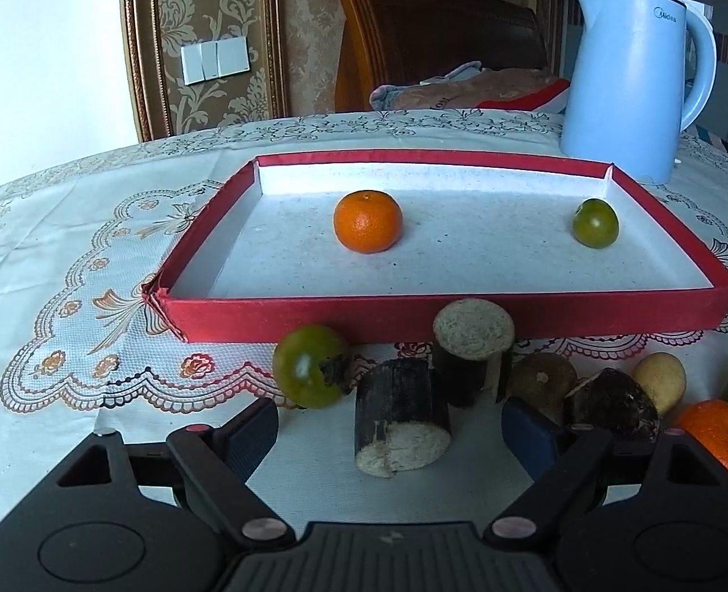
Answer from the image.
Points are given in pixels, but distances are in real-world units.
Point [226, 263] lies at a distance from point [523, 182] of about 0.247 metres.
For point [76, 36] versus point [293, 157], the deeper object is point [76, 36].
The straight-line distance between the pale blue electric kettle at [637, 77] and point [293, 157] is 0.368 metres.
